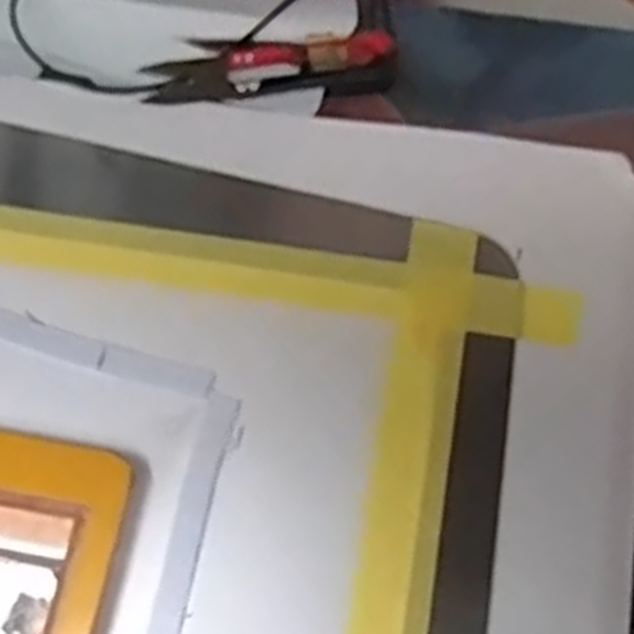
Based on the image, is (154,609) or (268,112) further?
(268,112)

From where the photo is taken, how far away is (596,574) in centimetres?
32.5

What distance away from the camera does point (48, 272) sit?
0.378m

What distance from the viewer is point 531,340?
36.8 cm

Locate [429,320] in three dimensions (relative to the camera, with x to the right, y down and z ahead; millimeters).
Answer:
(41, 2, 370)

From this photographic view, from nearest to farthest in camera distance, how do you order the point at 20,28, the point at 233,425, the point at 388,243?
the point at 233,425 < the point at 388,243 < the point at 20,28

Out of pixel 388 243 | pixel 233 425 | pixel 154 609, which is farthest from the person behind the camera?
pixel 388 243

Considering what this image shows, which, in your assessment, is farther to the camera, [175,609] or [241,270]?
[241,270]

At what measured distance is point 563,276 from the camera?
0.380 meters

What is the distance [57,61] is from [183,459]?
0.187 metres

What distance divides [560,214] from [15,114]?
222 millimetres

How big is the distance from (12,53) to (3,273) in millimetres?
106

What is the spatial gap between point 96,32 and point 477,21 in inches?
6.56

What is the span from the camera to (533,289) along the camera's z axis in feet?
1.239

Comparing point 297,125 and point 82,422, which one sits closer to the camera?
point 82,422

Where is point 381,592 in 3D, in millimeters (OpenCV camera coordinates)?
(21, 90, 321)

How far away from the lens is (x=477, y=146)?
0.405m

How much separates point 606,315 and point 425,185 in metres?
0.087

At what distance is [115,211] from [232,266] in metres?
0.054

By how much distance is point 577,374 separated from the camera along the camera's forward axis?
0.359 meters

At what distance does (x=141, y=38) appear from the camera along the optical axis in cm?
43.8

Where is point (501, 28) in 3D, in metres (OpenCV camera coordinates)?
(0.082, -0.127, 0.463)

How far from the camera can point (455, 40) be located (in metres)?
0.459
